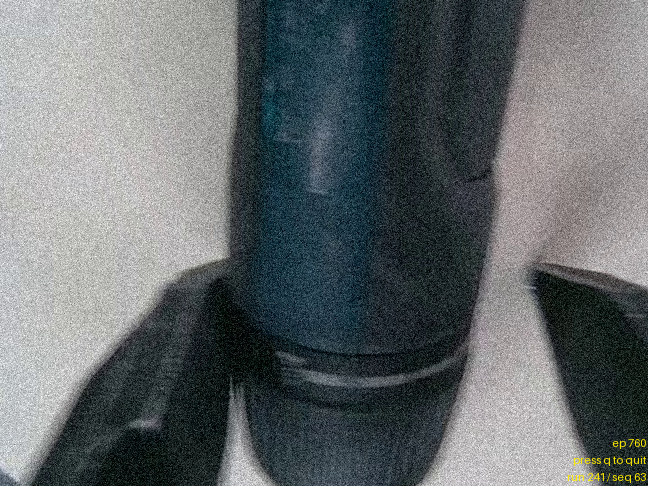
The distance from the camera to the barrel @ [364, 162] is 6.2 cm.
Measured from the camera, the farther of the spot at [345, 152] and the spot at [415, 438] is the spot at [415, 438].
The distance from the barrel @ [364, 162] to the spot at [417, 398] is 3.9 cm.
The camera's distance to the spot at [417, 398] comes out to 8.1 cm.
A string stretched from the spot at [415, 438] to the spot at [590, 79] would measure 6.2 cm.
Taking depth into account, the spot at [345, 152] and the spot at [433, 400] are 4.3 cm apart.
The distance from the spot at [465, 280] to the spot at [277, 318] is 2.7 cm.
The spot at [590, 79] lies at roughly 7.7 cm from the camera.
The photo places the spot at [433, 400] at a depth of 8.3 cm.
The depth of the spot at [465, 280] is 7.5 cm.
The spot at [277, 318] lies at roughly 7.4 cm from the camera.
